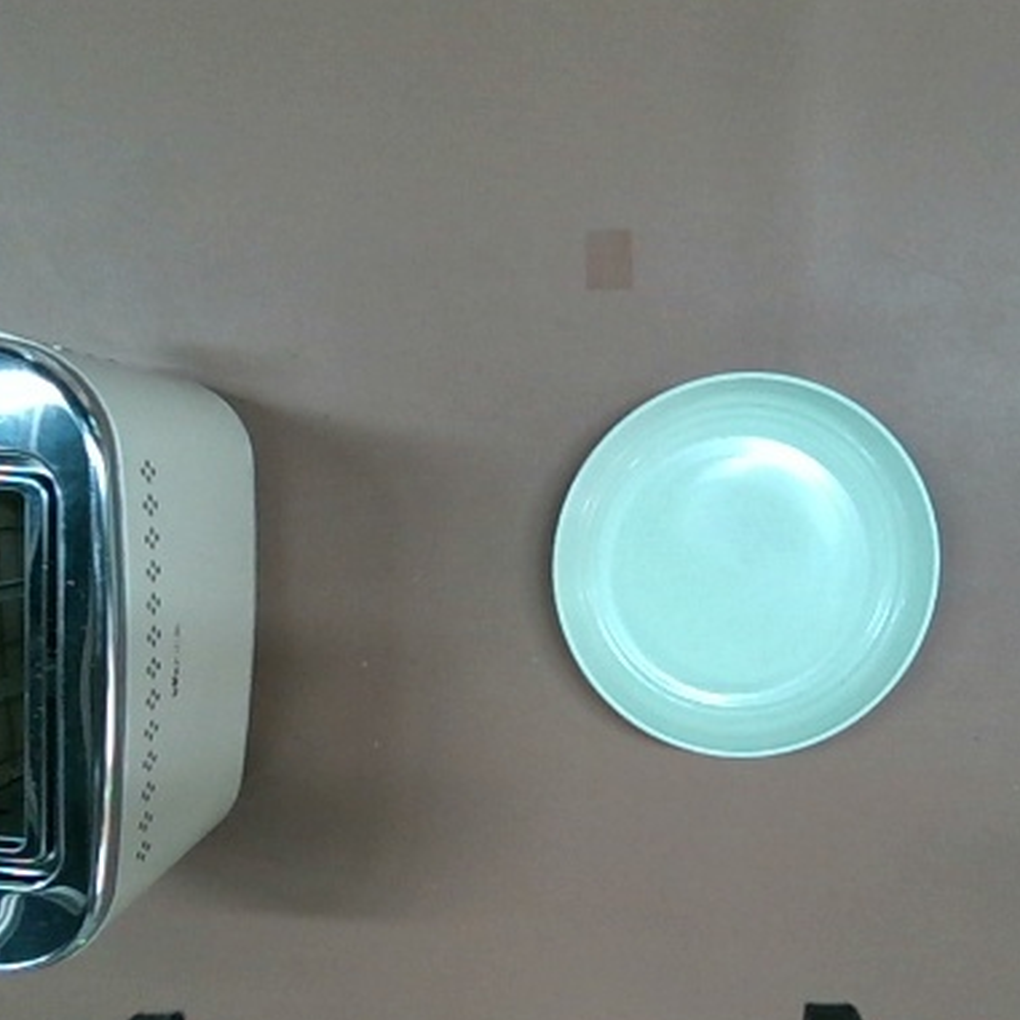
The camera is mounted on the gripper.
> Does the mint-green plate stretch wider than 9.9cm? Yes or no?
Yes
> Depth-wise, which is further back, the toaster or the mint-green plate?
mint-green plate
